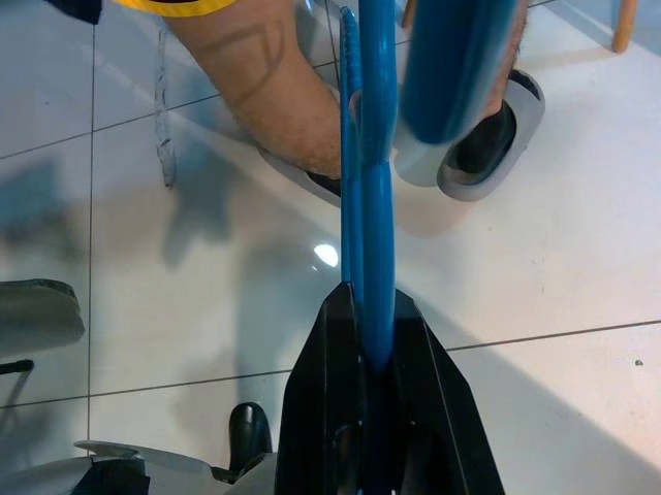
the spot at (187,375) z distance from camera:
29.4 inches.
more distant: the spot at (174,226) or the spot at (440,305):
The spot at (174,226).
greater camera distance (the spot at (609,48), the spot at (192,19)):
The spot at (609,48).
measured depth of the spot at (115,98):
36.9 inches.
